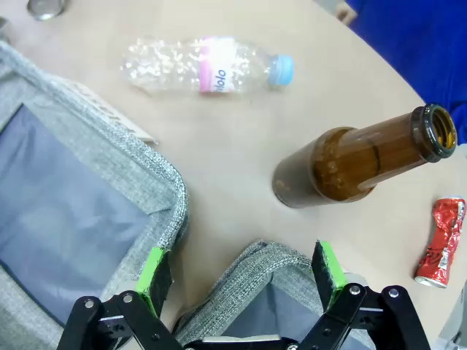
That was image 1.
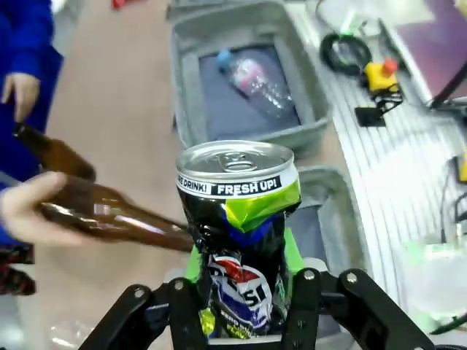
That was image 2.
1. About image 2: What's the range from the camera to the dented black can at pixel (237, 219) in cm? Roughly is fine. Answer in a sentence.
The distance from the camera to the dented black can at pixel (237, 219) is 11 centimeters.
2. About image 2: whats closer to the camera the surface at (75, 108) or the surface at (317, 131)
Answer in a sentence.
Of the surface at (75, 108) and the surface at (317, 131), the shallower in depth is the surface at (317, 131).
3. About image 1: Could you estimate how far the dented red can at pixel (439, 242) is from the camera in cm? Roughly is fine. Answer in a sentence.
The dented red can at pixel (439, 242) has a depth from the camera of 27 centimeters.
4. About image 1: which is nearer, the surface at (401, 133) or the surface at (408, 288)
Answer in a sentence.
Measured from the camera, the closer of the surface at (401, 133) and the surface at (408, 288) is the surface at (401, 133).
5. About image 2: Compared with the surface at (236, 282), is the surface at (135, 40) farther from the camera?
yes
